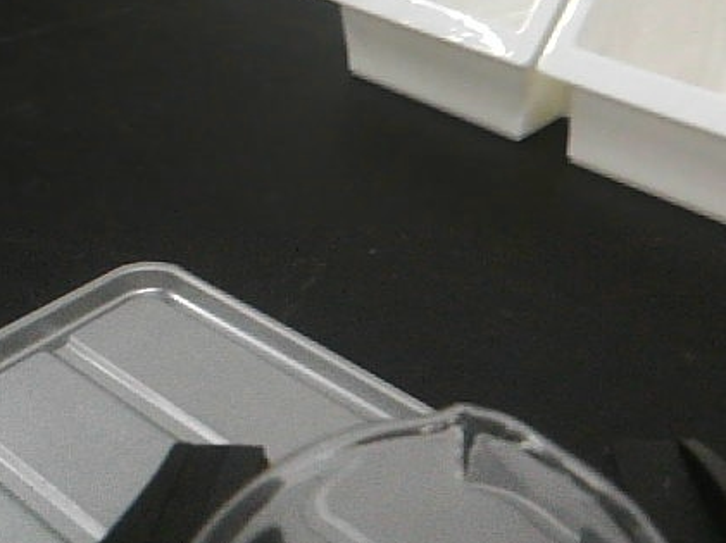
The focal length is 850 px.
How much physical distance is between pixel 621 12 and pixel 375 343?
0.223m

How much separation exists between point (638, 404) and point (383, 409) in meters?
0.091

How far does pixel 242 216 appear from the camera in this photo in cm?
39.1

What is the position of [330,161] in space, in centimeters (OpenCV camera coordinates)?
(-1.6, -5.6, 43.7)

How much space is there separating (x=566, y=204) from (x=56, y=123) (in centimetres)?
26.6

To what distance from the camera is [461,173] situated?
430 mm

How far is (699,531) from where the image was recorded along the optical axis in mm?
96

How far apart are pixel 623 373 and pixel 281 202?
0.580 ft

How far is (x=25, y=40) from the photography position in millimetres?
555

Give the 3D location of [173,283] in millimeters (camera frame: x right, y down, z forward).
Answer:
(-71, 5, 332)

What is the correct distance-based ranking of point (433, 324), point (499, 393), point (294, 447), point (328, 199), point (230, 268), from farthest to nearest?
1. point (328, 199)
2. point (230, 268)
3. point (433, 324)
4. point (499, 393)
5. point (294, 447)

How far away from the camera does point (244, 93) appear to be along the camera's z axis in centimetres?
50.1

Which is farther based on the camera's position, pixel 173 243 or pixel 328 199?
pixel 328 199

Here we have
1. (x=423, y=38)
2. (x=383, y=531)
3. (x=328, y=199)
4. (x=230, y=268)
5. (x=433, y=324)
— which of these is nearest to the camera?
(x=383, y=531)

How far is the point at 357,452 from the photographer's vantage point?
10.0 centimetres

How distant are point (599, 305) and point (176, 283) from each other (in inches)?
6.57

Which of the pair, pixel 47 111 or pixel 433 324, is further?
pixel 47 111

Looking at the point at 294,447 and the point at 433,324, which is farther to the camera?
the point at 433,324

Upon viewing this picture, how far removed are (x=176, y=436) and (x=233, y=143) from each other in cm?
21.2

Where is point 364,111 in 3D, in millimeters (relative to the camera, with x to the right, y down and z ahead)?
(2, -91, 488)

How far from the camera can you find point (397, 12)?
0.455m

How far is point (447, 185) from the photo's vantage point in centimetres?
42.0

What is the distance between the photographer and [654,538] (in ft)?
0.287
